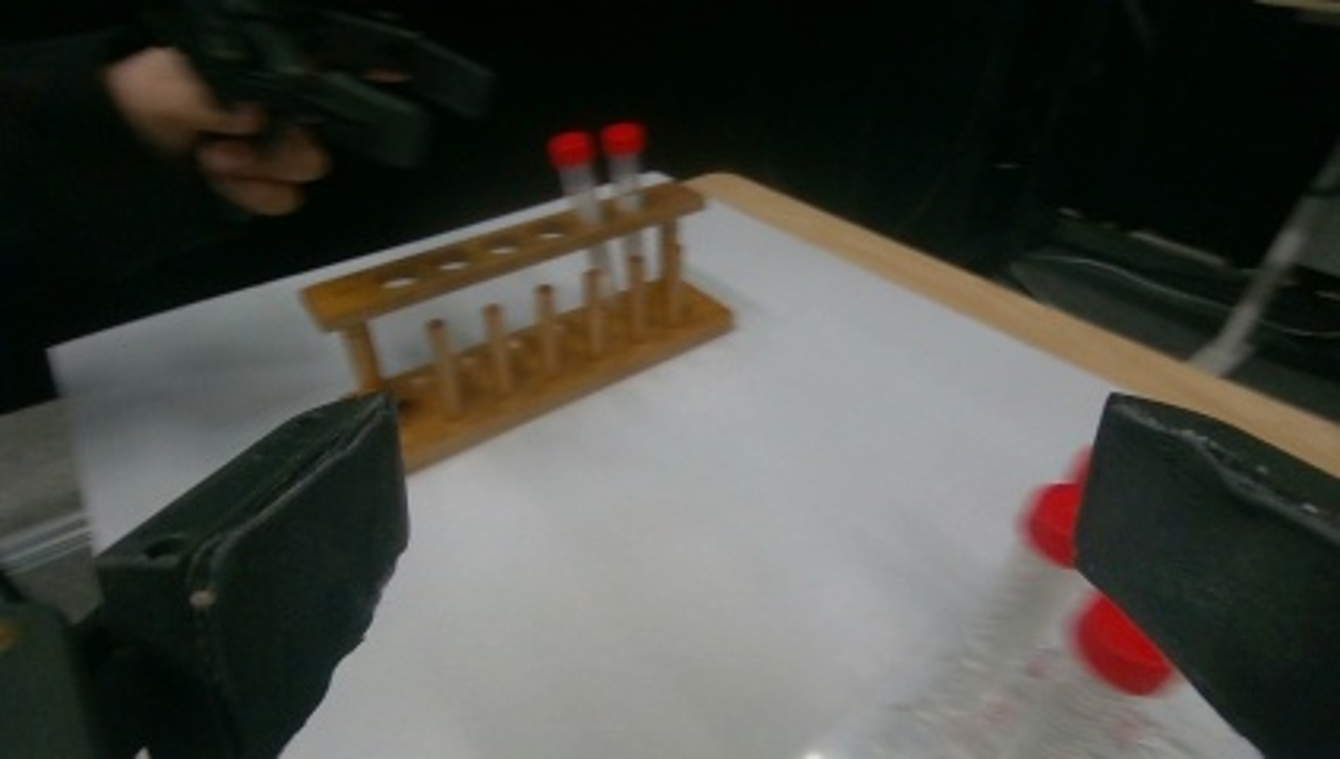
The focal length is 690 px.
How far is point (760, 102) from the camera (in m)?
1.657
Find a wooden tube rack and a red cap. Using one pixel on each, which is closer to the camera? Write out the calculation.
Wooden tube rack: at (485, 387), depth ≈ 39.1 cm
Red cap: at (1123, 656), depth ≈ 14.2 cm
Depths: 14.2 < 39.1
Answer: red cap
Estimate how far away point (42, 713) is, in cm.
4.5
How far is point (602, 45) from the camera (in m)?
1.321
